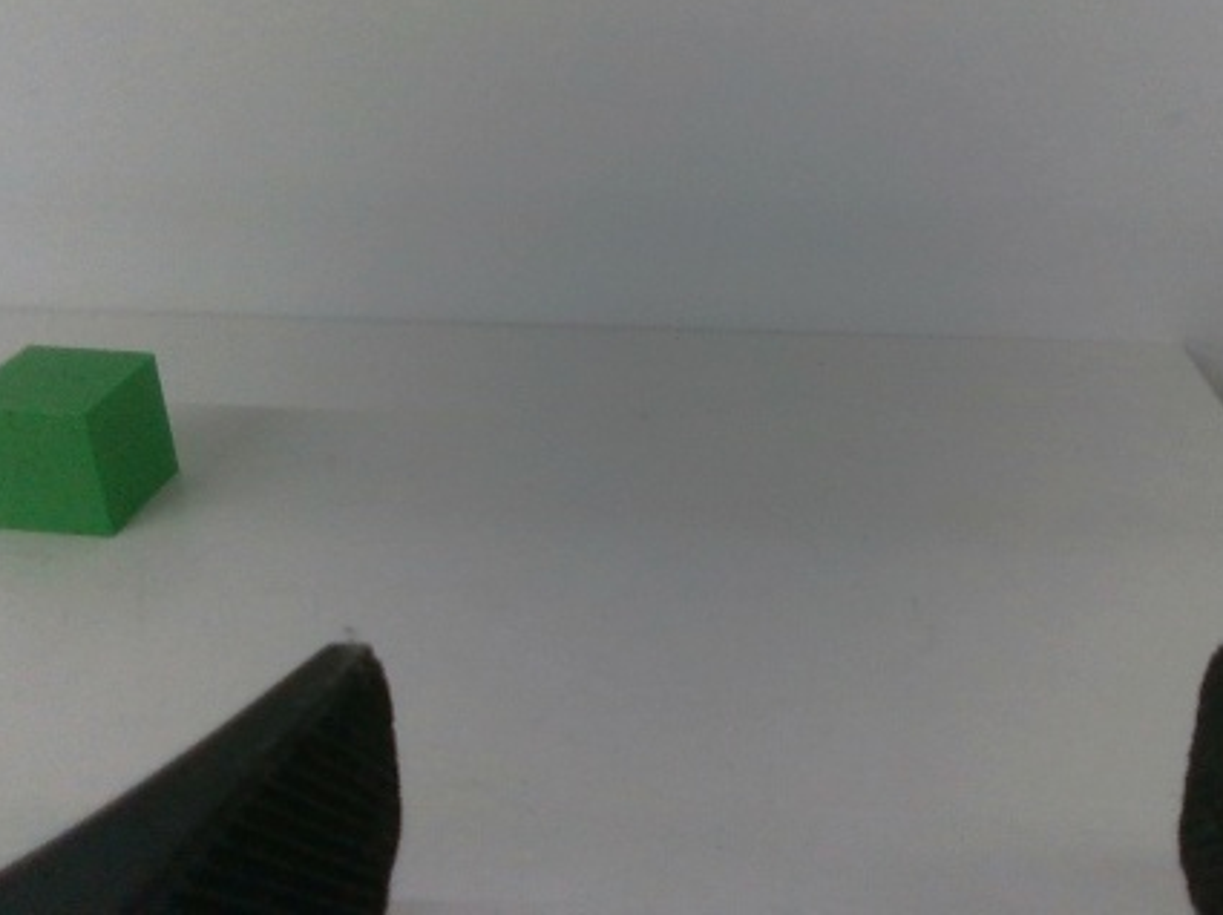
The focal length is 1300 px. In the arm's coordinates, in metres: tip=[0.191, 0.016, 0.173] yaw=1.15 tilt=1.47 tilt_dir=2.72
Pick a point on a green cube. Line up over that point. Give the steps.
Green cube: pixel (64, 415)
Going straight down, the gripper lands: below the image
Gap right in the image ≈ -0.234 m
Gap up in the image ≈ 0.315 m
Image right, in the arm's axes = (cos(yaw), sin(yaw)) = (cos(1.15), sin(1.15)) = (0.408, 0.913)
Image up, in the arm's axes = (-sin(yaw), cos(yaw)) = (-0.913, 0.408)
Move = gap right · image right + gap up · image up = -0.234 · (0.408, 0.913) + 0.315 · (-0.913, 0.408) = (-0.383, -0.085) m
New position = tip + move = (0.191, 0.016) + (-0.383, -0.085) = (-0.192, -0.069) m
Length of the move = √((-0.383)² + (-0.085)²) = 0.392 m
Lined up before moving (within 0.02 m)? 0.392 ≥ 0.02, so no
